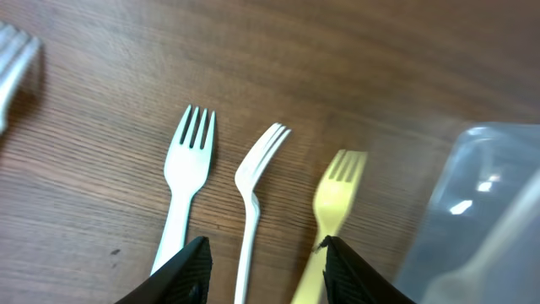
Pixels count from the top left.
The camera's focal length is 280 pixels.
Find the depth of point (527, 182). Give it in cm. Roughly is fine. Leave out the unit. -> 21
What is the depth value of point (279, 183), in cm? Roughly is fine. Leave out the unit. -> 18
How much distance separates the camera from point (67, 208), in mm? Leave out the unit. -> 173
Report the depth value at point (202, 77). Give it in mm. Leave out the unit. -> 165
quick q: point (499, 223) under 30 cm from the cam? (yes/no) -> Yes.
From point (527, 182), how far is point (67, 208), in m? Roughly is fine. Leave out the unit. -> 0.33
